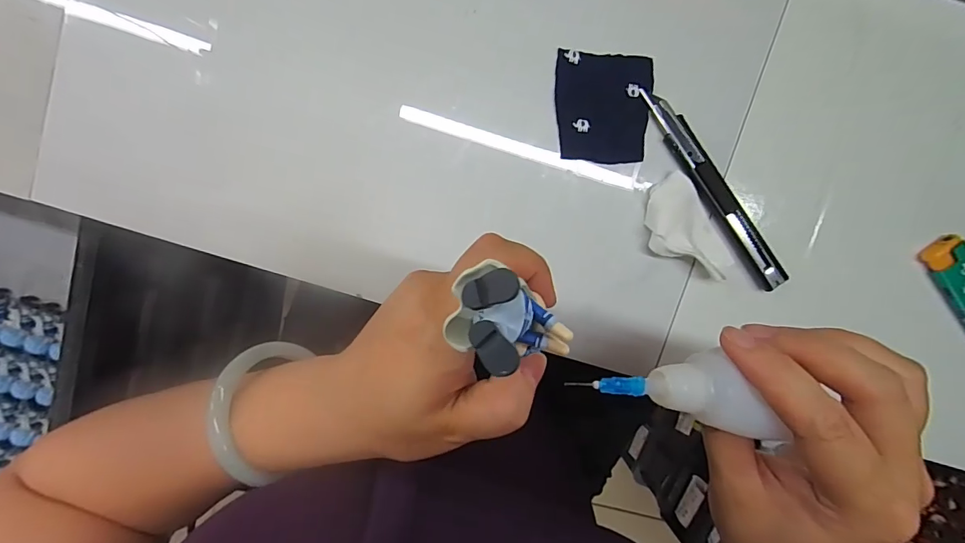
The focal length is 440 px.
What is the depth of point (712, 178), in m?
0.263
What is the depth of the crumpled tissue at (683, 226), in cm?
26.8
